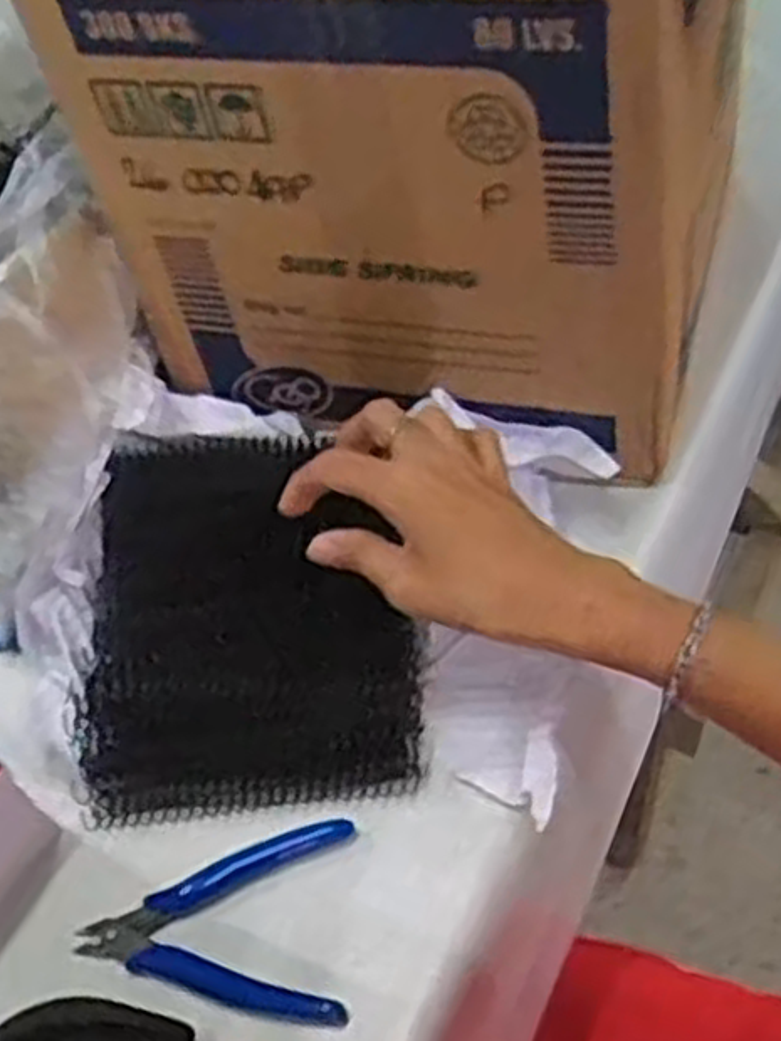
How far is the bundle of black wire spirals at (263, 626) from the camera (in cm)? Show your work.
Edges: (248, 437), (248, 811)
True size parallel to the image plane ≈ 18.7 cm
Apparent size = 811 - 437 = 374 px
Focal length ≈ 1160 px
Distance from the camera = focal length × true size / apparent size = 1160 × 18.7 / 374 = 58.0 cm
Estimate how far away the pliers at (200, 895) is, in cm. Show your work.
Edges: (73, 949), (355, 828)
True size parallel to the image plane ≈ 13.3 cm
Apparent size = √((355 - 73)² + (949 - 828)²) = 307 px
Distance from the camera = focal length × true size / apparent size = 1160 × 13.3 / 307 = 50.3 cm
